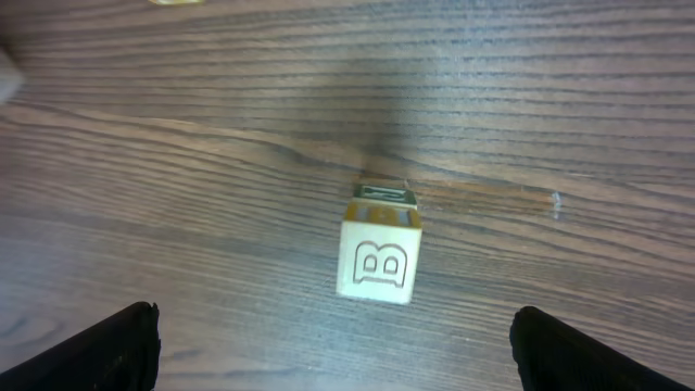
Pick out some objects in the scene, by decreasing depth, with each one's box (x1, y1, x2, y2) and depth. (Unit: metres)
yellow object: [343, 201, 421, 228], 0.140 m
white letter block: [337, 185, 421, 304], 0.127 m

